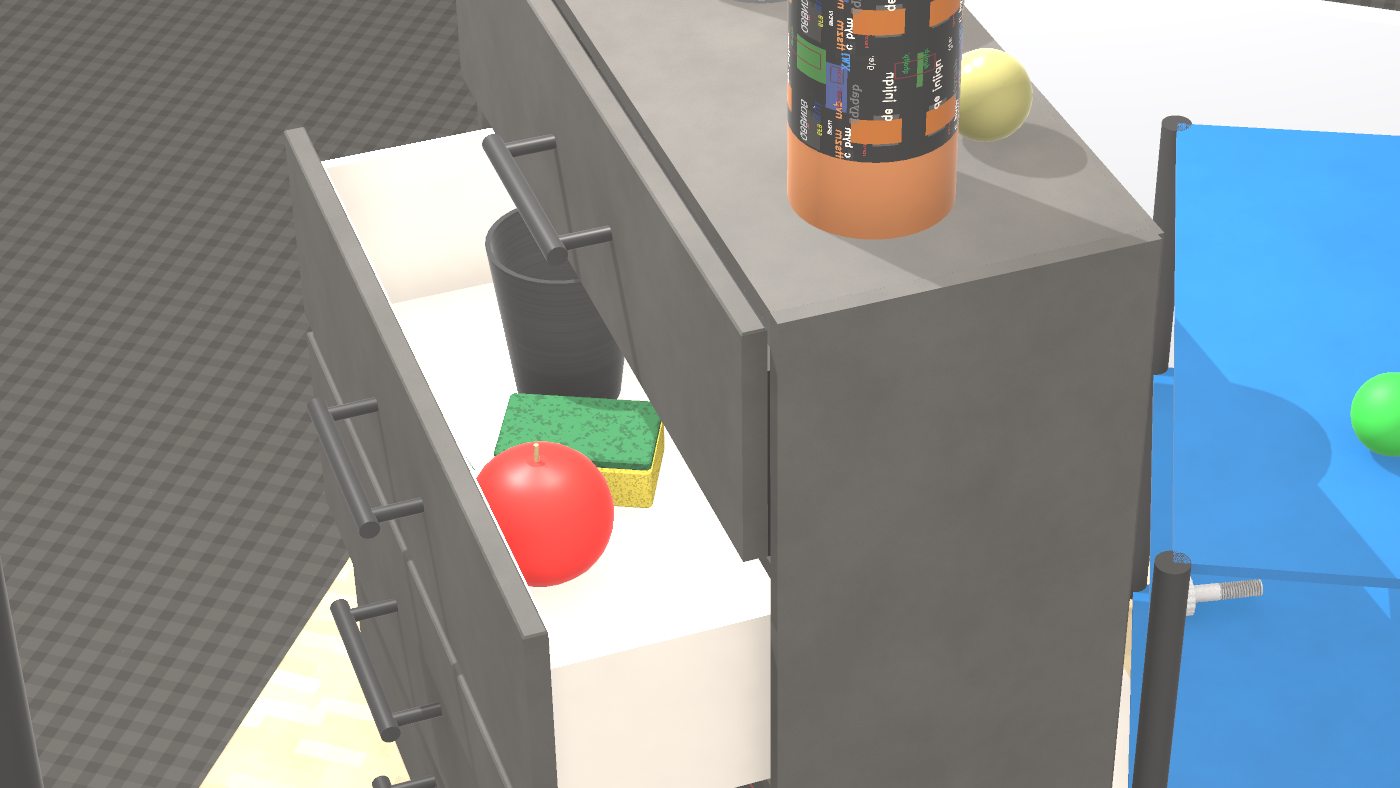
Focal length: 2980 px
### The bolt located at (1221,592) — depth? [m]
1.69 m

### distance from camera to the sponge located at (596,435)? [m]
1.60 m

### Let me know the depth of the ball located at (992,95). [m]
1.35 m

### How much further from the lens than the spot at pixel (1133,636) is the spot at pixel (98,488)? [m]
1.16 m

